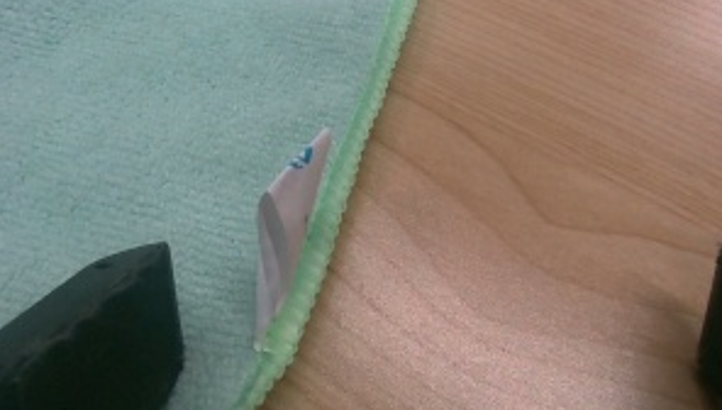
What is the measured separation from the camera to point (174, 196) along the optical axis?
0.10 meters

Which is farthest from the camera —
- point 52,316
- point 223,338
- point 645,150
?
point 645,150

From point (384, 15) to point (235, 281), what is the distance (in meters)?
0.08

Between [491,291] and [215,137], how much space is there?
69mm

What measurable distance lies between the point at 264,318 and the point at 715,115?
108mm

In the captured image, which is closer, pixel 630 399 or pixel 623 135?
pixel 630 399

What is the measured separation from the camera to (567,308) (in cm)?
9.7

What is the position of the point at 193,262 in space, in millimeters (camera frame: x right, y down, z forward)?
(-30, 10, 96)

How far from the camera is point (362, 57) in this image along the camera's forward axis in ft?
0.43

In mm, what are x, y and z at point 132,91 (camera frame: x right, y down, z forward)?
(-52, -26, 125)

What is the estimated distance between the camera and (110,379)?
0.222ft

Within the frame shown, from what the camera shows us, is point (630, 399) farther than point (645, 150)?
No

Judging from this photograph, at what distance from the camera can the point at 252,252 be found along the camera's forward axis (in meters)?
0.10

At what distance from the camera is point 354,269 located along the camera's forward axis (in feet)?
0.34

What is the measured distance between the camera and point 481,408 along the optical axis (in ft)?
0.29

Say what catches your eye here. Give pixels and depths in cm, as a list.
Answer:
- cloth [84,96]: 11.9 cm
- small white tag [284,220]: 9.0 cm

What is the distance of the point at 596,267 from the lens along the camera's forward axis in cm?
10.1
